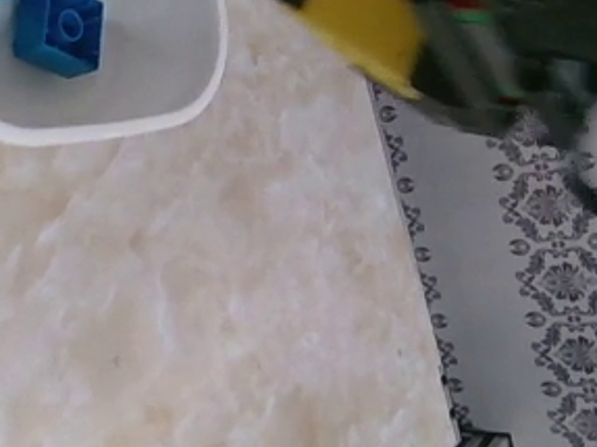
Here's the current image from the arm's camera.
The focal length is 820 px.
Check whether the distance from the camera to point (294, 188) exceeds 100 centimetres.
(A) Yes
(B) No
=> (B) No
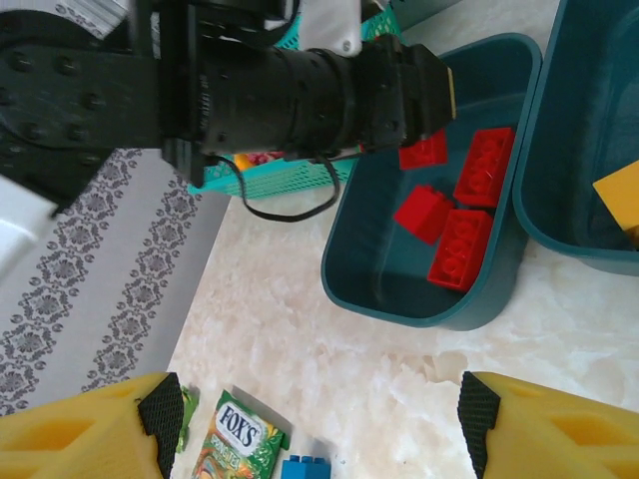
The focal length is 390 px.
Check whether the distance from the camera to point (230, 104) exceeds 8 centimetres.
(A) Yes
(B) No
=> (A) Yes
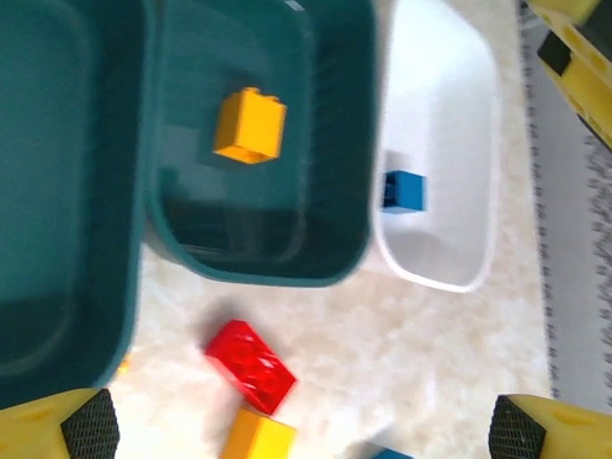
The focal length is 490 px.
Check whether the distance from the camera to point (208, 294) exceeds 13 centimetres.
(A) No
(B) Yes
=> (B) Yes
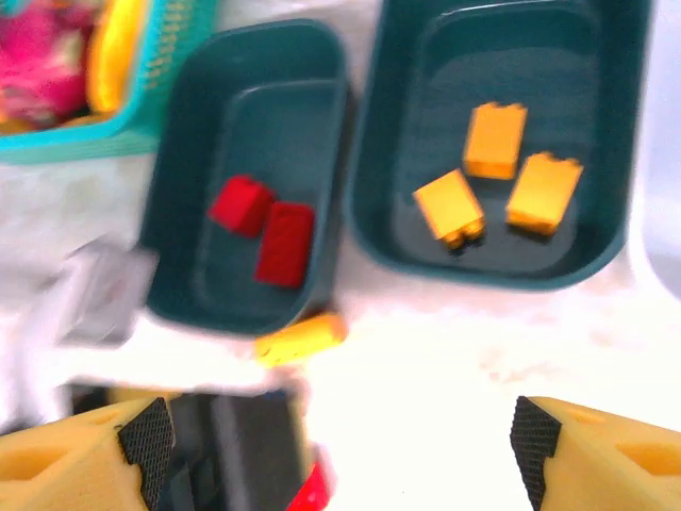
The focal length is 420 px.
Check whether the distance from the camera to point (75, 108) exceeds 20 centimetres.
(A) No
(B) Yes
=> (B) Yes
